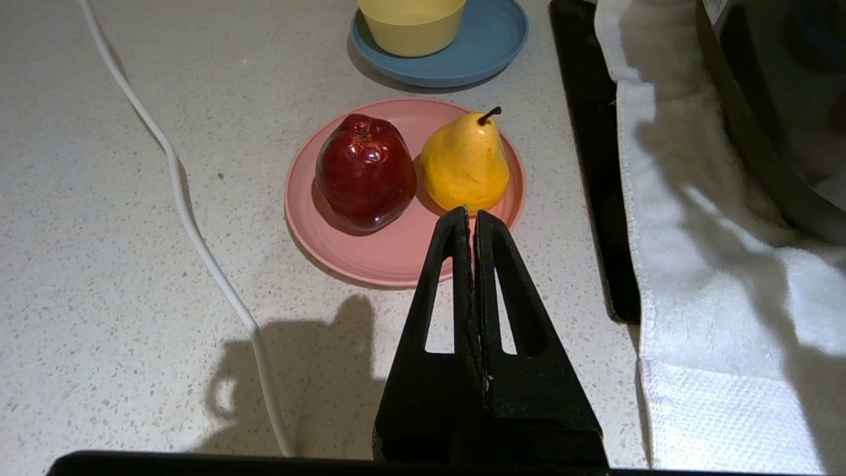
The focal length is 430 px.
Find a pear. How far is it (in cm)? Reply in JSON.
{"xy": [465, 174], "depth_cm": 32.4}
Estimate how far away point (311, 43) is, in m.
0.521
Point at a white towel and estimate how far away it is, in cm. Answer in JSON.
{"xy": [741, 281], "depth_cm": 32.9}
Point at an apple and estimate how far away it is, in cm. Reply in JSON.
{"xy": [365, 176], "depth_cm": 30.2}
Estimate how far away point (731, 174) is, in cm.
38.9
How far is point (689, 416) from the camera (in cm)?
28.5
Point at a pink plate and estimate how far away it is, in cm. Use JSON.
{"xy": [377, 258], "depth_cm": 35.1}
